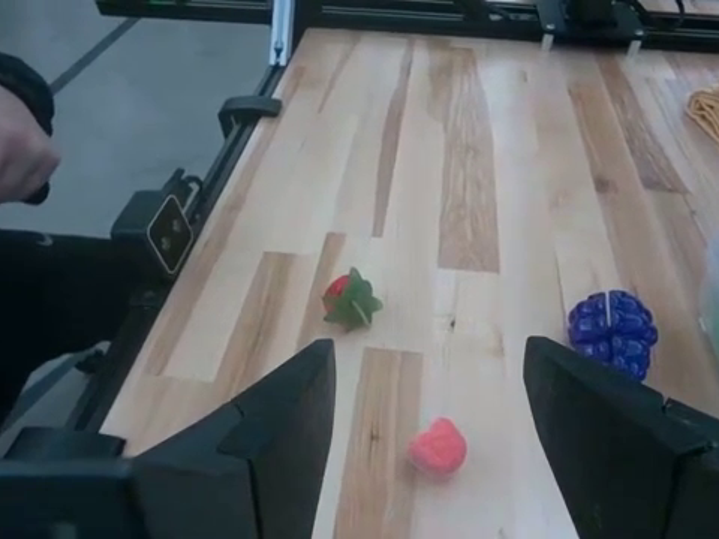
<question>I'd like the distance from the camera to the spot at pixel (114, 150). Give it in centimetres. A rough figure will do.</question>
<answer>198</answer>
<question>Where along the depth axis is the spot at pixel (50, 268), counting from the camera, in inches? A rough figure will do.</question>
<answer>27</answer>
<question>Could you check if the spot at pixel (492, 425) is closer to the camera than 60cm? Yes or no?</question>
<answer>Yes</answer>
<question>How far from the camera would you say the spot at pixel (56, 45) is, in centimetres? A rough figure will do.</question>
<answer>262</answer>
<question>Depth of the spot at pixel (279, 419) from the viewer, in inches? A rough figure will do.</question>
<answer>3</answer>
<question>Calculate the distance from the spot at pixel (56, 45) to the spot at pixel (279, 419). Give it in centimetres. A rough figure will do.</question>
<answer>322</answer>
